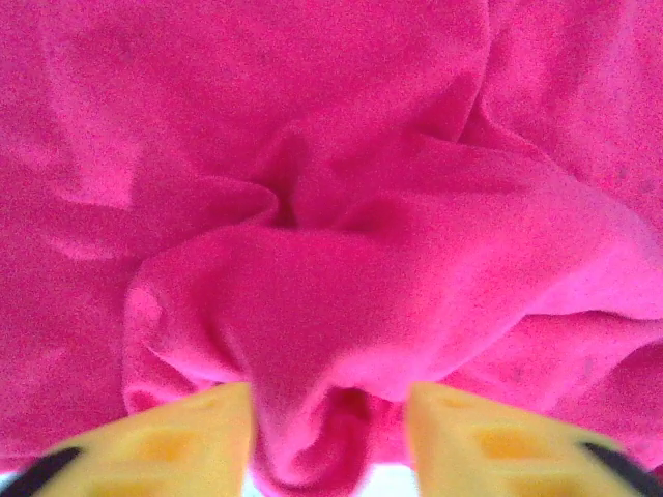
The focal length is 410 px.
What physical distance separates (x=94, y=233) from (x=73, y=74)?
53 mm

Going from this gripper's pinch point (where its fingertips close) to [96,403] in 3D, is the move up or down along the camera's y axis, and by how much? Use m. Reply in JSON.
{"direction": "down", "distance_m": 0.023}

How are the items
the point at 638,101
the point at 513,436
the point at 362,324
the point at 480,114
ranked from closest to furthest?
the point at 513,436 → the point at 362,324 → the point at 480,114 → the point at 638,101

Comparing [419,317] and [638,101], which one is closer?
[419,317]

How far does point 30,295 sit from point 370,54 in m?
0.151

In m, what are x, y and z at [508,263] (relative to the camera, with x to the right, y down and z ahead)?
(0.062, 0.005, 0.137)

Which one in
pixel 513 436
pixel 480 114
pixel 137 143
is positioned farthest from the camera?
pixel 480 114

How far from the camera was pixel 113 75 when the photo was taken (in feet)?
0.441

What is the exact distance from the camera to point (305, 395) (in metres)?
0.116

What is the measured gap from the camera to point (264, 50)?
146 millimetres

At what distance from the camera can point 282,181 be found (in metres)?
0.155

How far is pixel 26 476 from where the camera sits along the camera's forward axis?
56 mm

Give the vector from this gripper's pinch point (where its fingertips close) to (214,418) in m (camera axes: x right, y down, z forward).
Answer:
(-0.020, -0.005, -0.021)

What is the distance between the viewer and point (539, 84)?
18.3 cm

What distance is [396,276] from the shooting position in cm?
12.4

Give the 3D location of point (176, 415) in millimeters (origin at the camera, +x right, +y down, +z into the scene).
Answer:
(-27, 30, 73)

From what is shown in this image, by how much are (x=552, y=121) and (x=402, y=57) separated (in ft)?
0.287

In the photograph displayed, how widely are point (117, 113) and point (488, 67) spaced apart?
14.6cm

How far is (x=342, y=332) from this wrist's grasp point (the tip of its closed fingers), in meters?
0.030

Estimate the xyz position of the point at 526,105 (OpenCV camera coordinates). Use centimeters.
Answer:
(9.2, -6.6, 18.4)

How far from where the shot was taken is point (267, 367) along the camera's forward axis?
12.0cm

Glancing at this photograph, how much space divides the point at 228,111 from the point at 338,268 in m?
0.072

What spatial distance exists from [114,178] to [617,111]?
238 millimetres

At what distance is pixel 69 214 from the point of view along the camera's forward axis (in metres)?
0.141

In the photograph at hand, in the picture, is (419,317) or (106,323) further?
(106,323)

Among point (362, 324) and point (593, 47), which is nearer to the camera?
point (362, 324)

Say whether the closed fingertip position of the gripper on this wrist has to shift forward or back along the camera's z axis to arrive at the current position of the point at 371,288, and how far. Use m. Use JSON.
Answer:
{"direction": "forward", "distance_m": 0.031}
